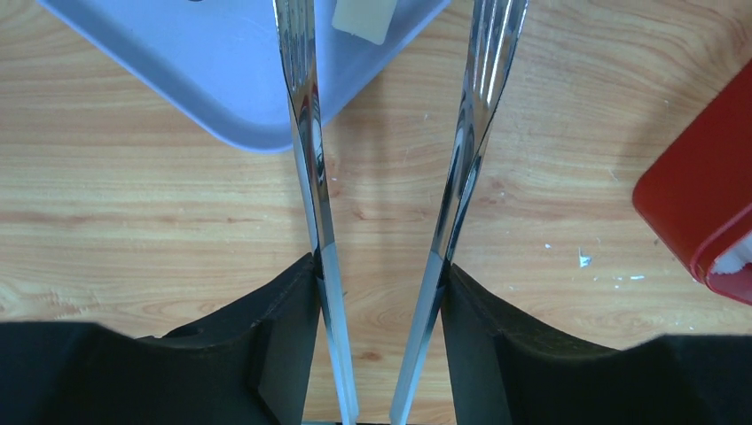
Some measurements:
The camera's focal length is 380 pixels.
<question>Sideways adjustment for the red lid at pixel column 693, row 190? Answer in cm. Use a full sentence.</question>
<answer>Measured left/right from the fingertips, the red lid at pixel column 693, row 190 sits 14.1 cm right.</answer>
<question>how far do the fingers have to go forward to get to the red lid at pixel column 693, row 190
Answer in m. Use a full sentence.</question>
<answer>The approach depth from the fingertips to the red lid at pixel column 693, row 190 is about 0.041 m.</answer>
